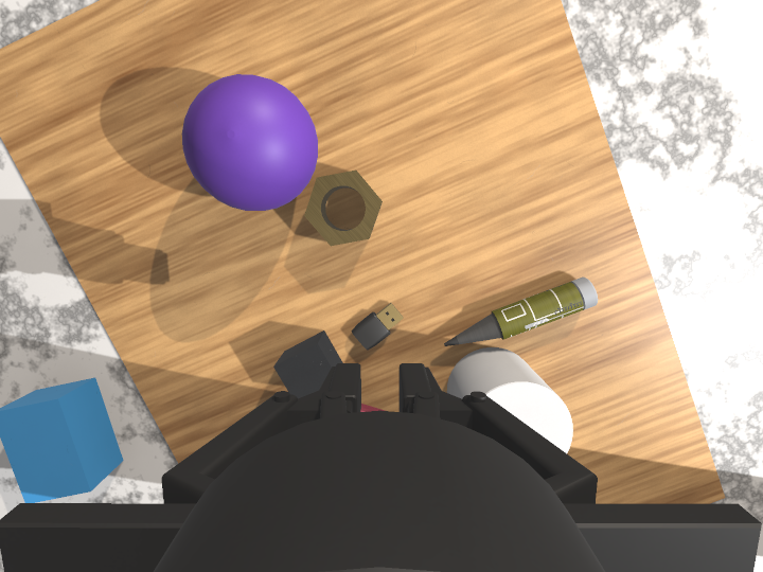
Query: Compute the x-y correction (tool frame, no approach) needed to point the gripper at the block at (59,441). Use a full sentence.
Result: Before approaching the block at (59,441), the arm must first move 0.187 m left and 0.070 m down.
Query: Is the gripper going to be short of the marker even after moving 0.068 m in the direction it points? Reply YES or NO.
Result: YES
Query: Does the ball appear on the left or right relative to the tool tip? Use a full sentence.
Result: From the hand's current position, the ball is to the left.
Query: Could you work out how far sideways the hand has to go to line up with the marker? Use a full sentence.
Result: The lateral shift required before the jaws line up with the marker is 0.088 m right.
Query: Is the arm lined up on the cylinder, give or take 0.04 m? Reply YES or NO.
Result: NO
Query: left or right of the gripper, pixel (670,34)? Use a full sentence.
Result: Horizontally, pixel (670,34) is offset from the gripper to the right.
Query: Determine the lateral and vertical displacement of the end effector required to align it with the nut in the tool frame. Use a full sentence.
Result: In the plane perpendicular to the gripper's axis, the tool must move to align with the nut by 0.033 m left and 0.066 m up.
